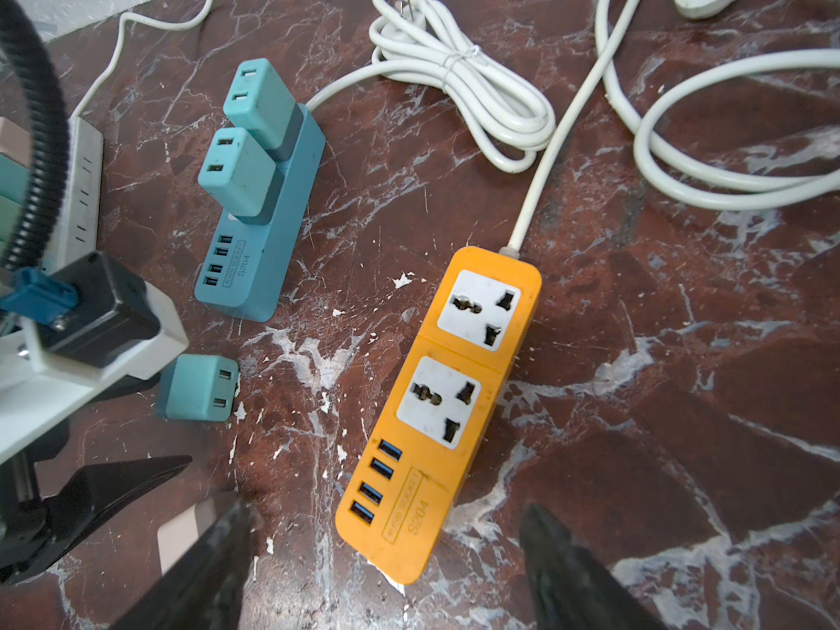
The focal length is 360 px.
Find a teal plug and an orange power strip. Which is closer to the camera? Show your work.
Teal plug: at (200, 377), depth ≈ 24.0 cm
Orange power strip: at (420, 451), depth ≈ 17.8 cm
Comparison: 17.8 < 24.0
Answer: orange power strip
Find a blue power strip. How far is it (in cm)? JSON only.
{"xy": [245, 265], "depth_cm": 24.8}
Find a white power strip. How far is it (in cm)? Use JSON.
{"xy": [74, 239], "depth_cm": 33.8}
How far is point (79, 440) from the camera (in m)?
0.293
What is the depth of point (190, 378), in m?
0.241
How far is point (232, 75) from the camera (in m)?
0.370
